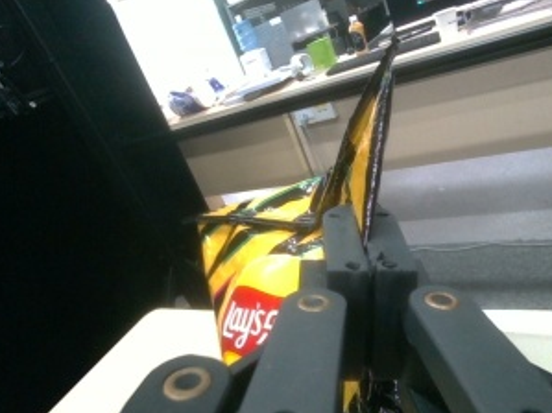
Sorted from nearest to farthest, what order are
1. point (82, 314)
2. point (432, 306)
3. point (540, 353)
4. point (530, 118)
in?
point (432, 306) < point (540, 353) < point (530, 118) < point (82, 314)

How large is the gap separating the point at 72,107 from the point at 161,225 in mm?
484

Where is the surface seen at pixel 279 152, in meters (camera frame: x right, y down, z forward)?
(0.021, -0.236, 1.755)

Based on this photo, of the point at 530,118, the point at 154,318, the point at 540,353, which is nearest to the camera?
the point at 540,353

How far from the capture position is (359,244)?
3.55 inches

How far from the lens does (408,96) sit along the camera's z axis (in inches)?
54.34

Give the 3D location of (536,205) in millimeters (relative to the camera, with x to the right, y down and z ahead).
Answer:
(1055, -4, 1518)

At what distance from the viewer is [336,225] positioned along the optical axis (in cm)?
10.2

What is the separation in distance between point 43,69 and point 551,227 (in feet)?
5.91

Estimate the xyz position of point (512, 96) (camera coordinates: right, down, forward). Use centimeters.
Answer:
(77.2, -36.0, 123.5)

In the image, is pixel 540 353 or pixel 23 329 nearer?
pixel 540 353

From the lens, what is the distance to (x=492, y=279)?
1.29m

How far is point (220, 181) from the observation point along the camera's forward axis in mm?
2022

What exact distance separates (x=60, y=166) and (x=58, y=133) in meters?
0.11

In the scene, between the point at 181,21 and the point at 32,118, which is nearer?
the point at 32,118

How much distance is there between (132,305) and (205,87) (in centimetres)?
107.5

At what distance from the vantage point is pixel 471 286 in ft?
4.25

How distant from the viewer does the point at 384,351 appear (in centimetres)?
8.0

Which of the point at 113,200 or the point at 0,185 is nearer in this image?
the point at 0,185

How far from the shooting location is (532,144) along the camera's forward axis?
128.1cm

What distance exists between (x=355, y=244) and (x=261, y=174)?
1.79m

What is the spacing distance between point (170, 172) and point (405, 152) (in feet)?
2.81

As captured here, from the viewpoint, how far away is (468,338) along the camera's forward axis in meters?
0.06
